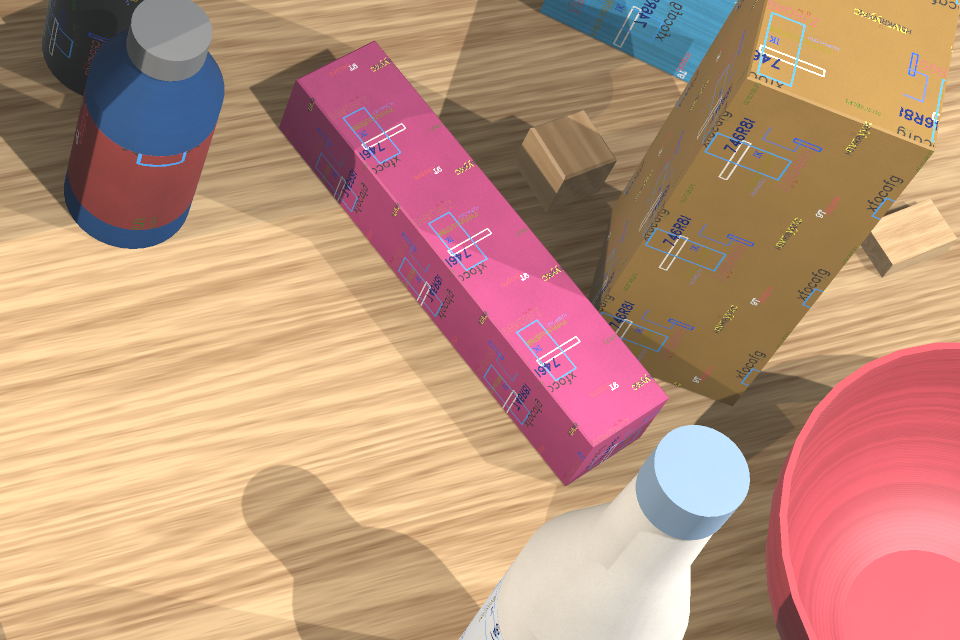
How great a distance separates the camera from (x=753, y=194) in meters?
0.859

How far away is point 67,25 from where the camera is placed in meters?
0.933

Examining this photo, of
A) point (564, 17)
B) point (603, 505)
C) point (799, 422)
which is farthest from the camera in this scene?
point (564, 17)

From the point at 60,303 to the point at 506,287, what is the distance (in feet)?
0.582

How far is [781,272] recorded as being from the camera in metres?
0.894

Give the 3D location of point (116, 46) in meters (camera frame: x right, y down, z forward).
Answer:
(-0.136, -0.102, 0.869)

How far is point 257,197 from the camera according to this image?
0.967 meters

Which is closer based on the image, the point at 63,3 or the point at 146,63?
the point at 146,63

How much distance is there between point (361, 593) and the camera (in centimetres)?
89.2

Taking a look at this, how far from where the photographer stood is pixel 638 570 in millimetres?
713

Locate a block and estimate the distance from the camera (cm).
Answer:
(908, 238), 103.6 cm

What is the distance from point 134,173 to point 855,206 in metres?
0.274

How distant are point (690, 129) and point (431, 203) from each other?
0.389 feet

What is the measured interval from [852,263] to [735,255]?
15.8 centimetres

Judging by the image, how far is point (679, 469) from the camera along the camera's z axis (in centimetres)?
68.3

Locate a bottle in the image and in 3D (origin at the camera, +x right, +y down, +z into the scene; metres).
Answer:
(145, 126), at (-0.125, -0.072, 0.868)

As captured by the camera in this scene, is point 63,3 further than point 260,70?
No

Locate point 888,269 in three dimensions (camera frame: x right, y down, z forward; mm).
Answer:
(181, -22, 1030)

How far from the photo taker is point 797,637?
0.853m
